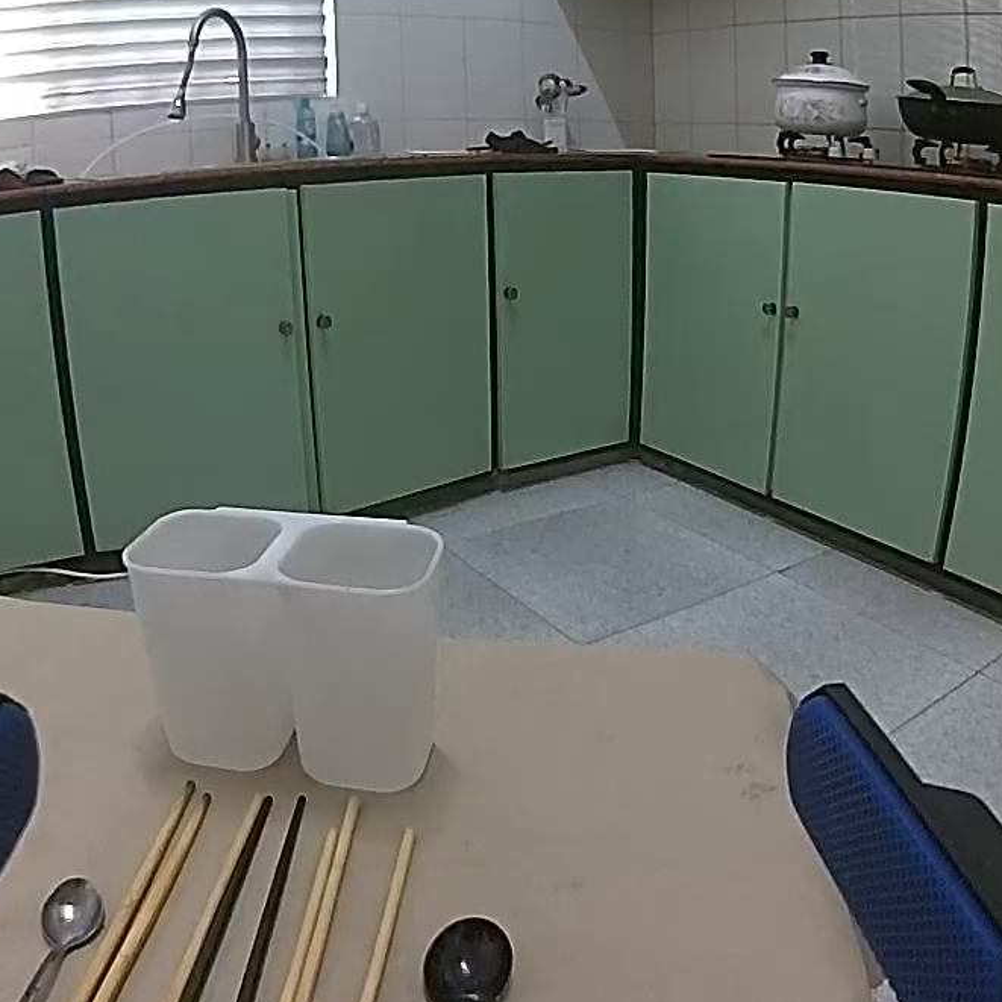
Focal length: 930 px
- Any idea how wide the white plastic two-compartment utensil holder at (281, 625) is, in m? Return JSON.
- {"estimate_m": 0.144}
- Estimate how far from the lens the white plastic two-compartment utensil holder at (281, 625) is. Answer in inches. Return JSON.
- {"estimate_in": 16.7}
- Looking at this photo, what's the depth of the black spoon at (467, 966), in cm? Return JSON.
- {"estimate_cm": 31.7}
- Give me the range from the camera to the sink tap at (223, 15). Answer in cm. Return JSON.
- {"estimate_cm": 198.8}
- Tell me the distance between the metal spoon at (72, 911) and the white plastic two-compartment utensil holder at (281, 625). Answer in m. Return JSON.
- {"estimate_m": 0.168}
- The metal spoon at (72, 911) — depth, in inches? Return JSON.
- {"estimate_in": 14.0}
